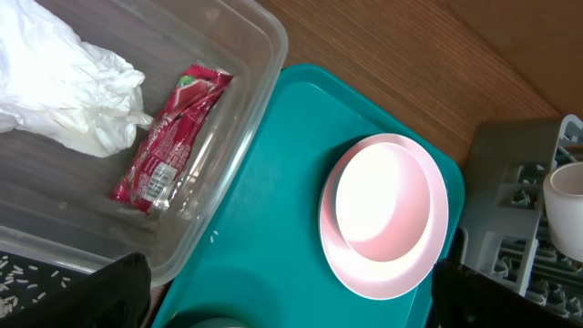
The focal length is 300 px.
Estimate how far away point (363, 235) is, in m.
0.338
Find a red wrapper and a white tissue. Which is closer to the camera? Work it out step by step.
Red wrapper: at (168, 137), depth ≈ 24.4 cm
White tissue: at (64, 91), depth ≈ 20.3 cm
Compare the depths: 20.3 < 24.4
Answer: white tissue
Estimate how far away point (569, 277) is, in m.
0.331
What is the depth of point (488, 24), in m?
0.418
